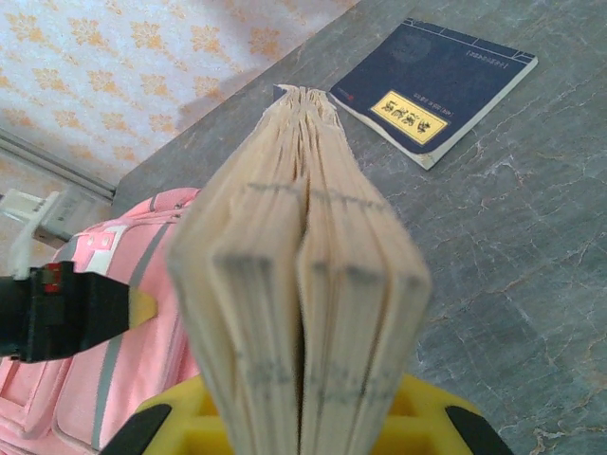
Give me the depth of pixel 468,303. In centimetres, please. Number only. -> 27.1
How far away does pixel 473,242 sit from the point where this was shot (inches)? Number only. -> 11.3
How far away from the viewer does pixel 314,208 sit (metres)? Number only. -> 0.064
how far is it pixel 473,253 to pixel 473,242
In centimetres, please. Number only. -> 0.9
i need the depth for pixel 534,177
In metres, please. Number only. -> 0.279
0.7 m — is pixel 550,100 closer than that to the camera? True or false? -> true
